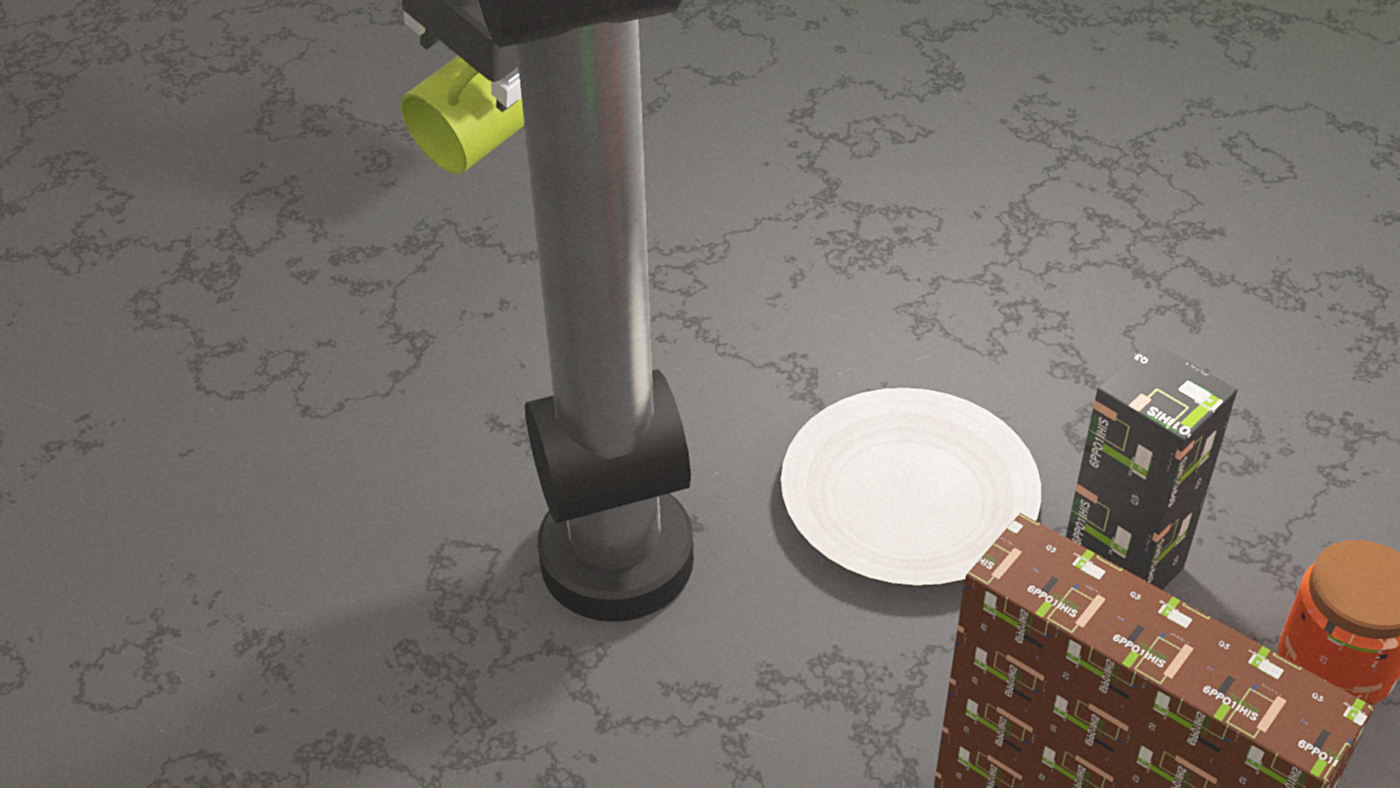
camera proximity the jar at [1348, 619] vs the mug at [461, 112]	the jar
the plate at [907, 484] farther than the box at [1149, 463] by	0.190 meters
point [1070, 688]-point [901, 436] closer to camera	point [1070, 688]
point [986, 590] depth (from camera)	0.922 meters
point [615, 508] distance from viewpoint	1.183 meters
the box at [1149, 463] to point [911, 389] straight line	0.274 meters
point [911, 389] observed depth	1.368 meters
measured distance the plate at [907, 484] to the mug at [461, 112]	0.485 meters
